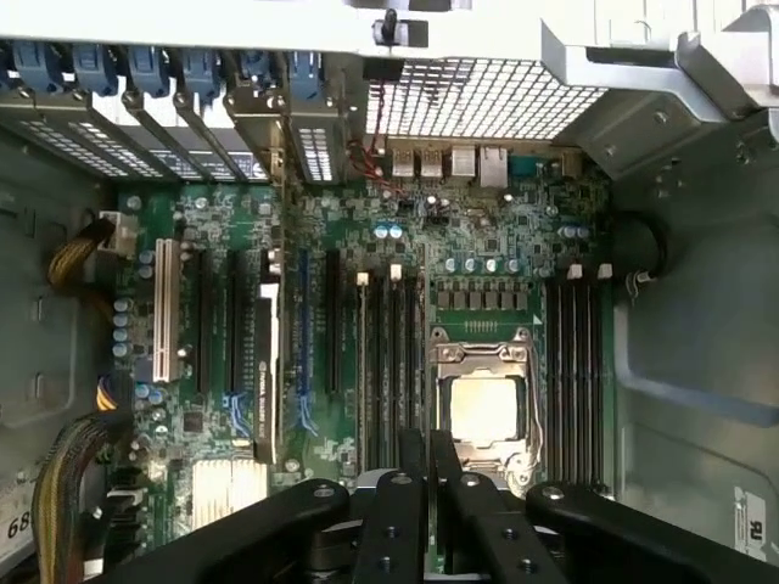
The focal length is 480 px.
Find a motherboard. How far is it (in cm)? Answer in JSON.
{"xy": [331, 319], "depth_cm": 30.3}
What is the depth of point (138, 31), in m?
0.156
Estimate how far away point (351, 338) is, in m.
0.307
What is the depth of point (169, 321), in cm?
28.5
